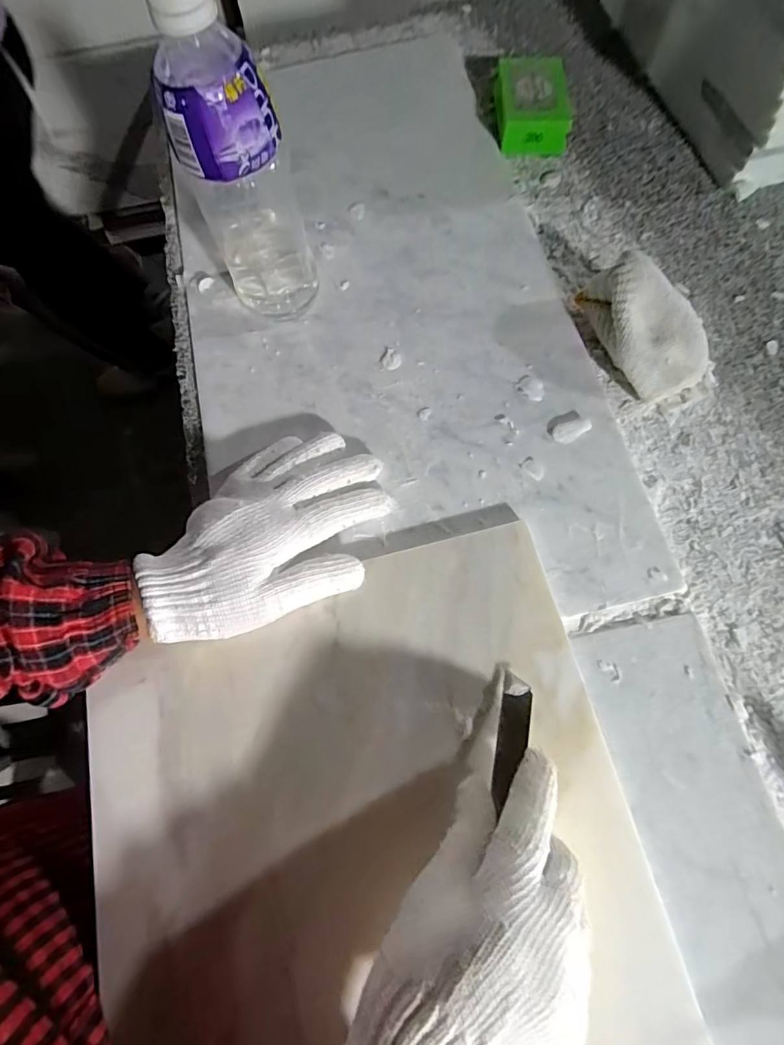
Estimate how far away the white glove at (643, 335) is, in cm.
36.5
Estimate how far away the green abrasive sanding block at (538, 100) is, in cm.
45.4
